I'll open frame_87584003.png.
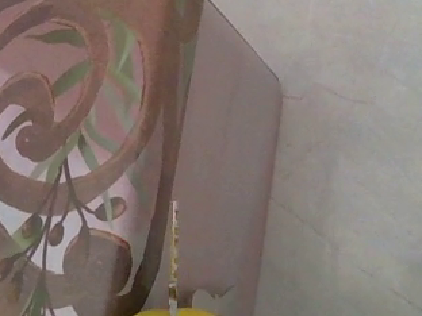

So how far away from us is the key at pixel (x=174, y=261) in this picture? 104 mm
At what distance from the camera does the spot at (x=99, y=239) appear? 100 mm
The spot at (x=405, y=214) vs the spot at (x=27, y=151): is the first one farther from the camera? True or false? true
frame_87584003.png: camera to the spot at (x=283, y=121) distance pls 174 mm
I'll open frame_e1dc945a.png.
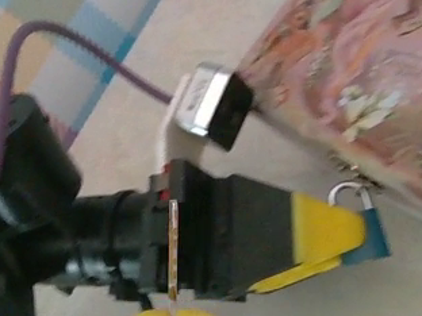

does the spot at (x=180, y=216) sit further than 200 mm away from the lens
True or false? true
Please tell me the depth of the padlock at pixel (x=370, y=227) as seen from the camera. 272 mm
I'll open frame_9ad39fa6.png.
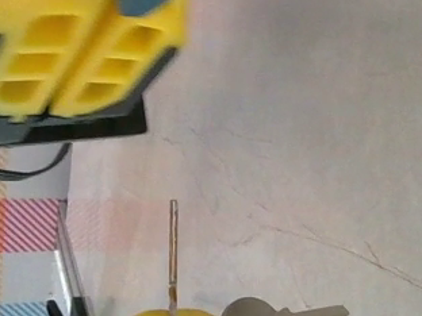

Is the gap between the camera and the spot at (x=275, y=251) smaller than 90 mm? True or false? false
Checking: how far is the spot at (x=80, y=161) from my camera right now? 598 mm
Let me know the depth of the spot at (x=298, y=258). 190 mm
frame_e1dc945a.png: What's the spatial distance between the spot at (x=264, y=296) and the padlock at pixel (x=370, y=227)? 117 mm
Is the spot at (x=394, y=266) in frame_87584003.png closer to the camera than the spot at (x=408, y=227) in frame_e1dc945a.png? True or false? true
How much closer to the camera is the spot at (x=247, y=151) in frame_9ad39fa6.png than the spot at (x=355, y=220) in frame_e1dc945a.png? 44 mm
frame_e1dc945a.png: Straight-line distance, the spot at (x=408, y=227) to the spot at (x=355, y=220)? 66 mm
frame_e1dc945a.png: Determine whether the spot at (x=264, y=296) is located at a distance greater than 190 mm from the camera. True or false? true
